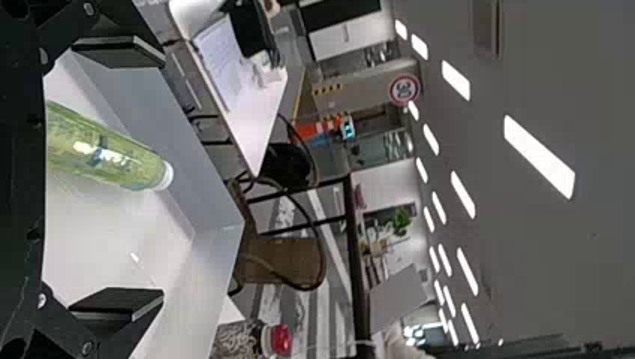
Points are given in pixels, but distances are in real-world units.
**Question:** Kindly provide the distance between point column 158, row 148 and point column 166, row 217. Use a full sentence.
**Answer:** The Euclidean distance from point column 158, row 148 to point column 166, row 217 measures 10.2 centimeters.

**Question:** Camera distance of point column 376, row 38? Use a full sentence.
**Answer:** Point column 376, row 38 has a depth from the camera of 841.8 centimeters.

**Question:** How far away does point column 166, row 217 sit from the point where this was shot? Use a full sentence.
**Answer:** Seen from the camera, point column 166, row 217 lies at a depth of 46.8 centimeters.

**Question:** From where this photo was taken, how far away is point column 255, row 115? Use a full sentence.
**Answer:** From where the picture was taken, point column 255, row 115 is about 132.2 centimeters away.

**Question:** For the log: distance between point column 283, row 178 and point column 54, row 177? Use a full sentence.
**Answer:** In the real scene, point column 283, row 178 and point column 54, row 177 are separated by 143.9 centimeters, point to point.

